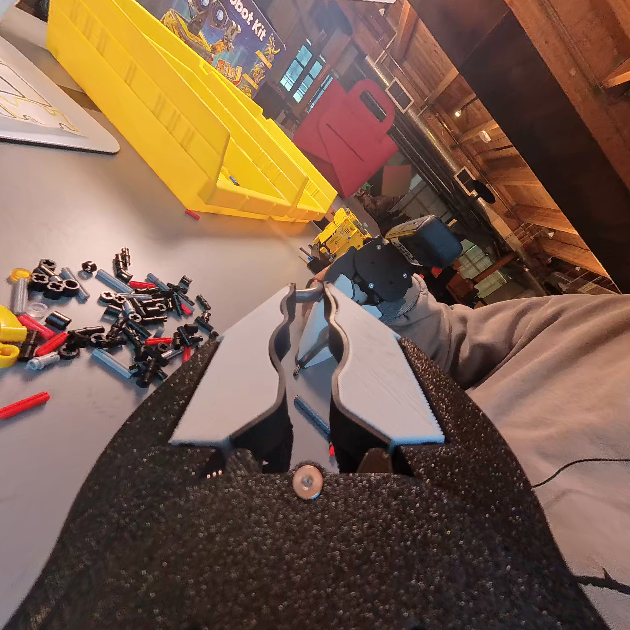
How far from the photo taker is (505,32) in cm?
287.1

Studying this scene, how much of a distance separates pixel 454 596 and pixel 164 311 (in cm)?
21.2

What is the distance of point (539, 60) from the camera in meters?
2.837

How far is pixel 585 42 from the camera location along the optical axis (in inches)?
105.59

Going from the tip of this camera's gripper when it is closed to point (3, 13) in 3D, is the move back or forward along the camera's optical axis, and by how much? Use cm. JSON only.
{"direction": "forward", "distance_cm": 7.1}

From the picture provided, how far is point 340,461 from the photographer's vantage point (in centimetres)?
22.0

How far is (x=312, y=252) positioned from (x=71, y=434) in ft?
1.552

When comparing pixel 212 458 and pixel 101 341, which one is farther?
pixel 101 341

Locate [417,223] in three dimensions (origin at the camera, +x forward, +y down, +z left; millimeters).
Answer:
(219, -75, -85)

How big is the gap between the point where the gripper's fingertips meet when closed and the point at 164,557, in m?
0.125

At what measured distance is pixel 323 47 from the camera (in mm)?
4600

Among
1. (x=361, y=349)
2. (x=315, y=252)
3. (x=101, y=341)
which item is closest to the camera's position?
(x=361, y=349)

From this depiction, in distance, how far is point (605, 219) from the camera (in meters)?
3.343

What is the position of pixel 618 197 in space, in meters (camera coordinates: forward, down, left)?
(3.155, -1.404, -3.625)

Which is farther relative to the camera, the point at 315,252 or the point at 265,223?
the point at 315,252

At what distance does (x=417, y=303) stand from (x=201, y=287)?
311mm

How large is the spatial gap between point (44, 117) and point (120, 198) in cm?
8.5

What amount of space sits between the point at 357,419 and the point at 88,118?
15.93 inches

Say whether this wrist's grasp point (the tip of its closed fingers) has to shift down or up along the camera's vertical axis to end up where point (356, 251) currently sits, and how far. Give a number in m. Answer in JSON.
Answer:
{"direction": "up", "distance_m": 0.054}

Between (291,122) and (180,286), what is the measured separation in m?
5.255

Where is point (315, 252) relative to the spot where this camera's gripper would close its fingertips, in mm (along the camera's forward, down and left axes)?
(376, -111, -2)

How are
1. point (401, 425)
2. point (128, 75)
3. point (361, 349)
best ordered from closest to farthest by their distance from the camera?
point (401, 425) < point (361, 349) < point (128, 75)

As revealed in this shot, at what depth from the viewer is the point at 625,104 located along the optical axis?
2.803 metres

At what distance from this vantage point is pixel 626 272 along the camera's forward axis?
355.4cm

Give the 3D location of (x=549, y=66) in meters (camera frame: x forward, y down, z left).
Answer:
(2.786, -2.624, -2.468)

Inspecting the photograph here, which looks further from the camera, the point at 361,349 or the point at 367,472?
the point at 361,349

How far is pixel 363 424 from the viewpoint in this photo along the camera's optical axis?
0.067 metres
